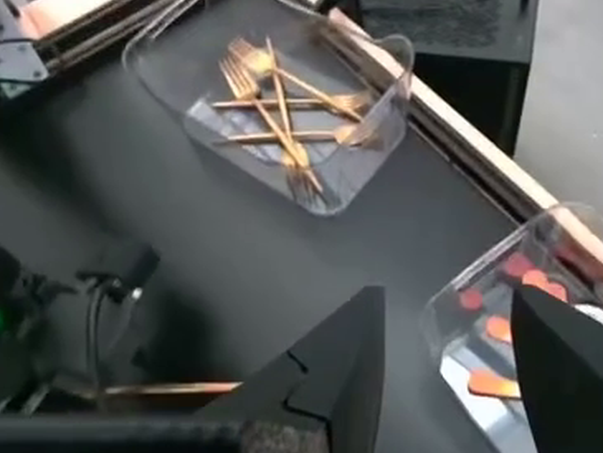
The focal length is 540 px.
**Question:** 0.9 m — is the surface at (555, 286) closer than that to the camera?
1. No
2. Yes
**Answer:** 2

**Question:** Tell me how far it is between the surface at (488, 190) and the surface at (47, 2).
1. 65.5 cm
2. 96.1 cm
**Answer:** 1

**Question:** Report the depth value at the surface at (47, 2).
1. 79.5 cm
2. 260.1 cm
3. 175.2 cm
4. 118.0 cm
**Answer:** 1

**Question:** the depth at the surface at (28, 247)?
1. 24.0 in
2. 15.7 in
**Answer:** 1

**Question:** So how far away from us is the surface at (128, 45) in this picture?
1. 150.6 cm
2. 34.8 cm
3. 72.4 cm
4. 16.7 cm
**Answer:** 3

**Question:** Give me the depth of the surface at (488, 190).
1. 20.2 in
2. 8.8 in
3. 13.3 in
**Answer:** 1

